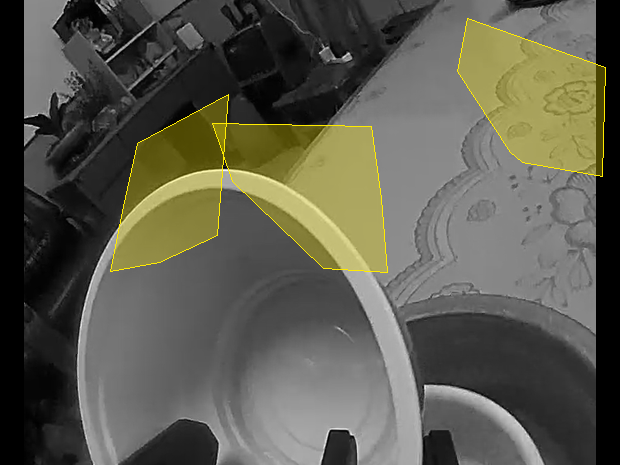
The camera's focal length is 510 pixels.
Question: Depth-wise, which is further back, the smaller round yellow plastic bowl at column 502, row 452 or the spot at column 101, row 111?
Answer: the spot at column 101, row 111

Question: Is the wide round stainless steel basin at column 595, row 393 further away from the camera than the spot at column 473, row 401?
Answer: no

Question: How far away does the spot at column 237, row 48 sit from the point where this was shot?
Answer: 2647 millimetres

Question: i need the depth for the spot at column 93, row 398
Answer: 146 millimetres

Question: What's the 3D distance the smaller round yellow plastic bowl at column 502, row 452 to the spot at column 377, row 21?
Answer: 2370 millimetres

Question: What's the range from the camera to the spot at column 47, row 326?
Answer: 2208 millimetres

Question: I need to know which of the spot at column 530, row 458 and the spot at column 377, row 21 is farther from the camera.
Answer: the spot at column 377, row 21

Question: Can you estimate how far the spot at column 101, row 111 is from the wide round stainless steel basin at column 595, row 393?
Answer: 3074 millimetres

